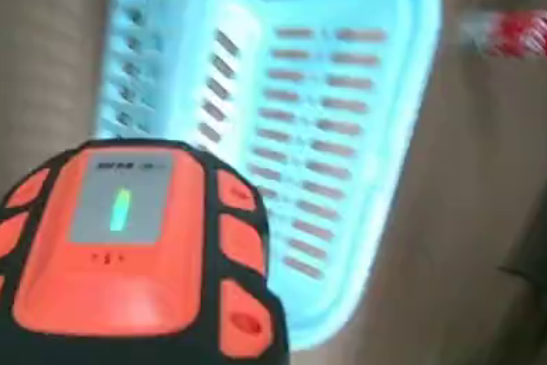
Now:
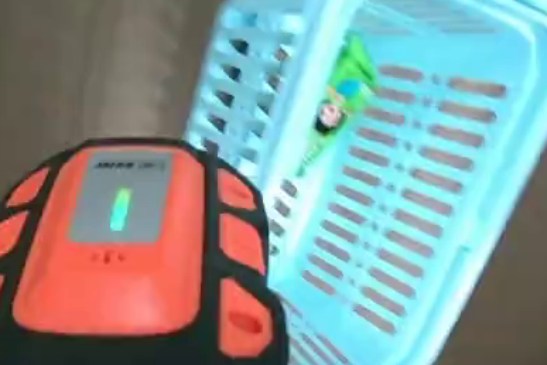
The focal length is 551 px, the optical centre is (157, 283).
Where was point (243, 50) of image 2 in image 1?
[138, 20]
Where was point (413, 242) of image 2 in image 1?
[327, 189]
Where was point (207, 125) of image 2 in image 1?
[117, 98]
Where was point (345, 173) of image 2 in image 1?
[258, 133]
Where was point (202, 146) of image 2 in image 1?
[115, 120]
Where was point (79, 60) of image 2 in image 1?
out of view
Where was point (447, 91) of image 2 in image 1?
[335, 43]
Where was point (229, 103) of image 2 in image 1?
[133, 74]
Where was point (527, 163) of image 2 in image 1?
[413, 99]
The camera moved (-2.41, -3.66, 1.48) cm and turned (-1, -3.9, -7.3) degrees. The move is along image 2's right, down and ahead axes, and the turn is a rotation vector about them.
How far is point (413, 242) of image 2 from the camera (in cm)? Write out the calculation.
Match in image 1: (327, 189)
Lens distortion: small
Corrected for the turn = (327, 189) rotated by (1, 3.9, 7.3) degrees = (381, 202)
Disparity in y = 202 − 242 = -40 px
Pixels from centre = 202 − 283 = -81 px
Depth = (focal length × move down − pixels from centre × move ahead) ÷ disparity = (551 × (-3.66) − (-81) × 1.48) ÷ (-40) = (-2016.66 − (-119.88)) ÷ (-40) = -1896.78 ÷ (-40) = 47.4 cm
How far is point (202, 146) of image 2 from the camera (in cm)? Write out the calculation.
Match in image 1: (115, 120)
Lens distortion: small
Corrected for the turn = (115, 120) rotated by (1, 3.9, 7.3) degrees = (174, 108)
Disparity in y = 108 − 146 = -38 px
Pixels from centre = 108 − 283 = -175 px
Depth = (focal length × move down − pixels from centre × move ahead) ÷ disparity = (551 × (-3.66) − (-175) × 1.48) ÷ (-38) = (-2016.66 − (-259)) ÷ (-38) = -1757.66 ÷ (-38) = 46.3 cm
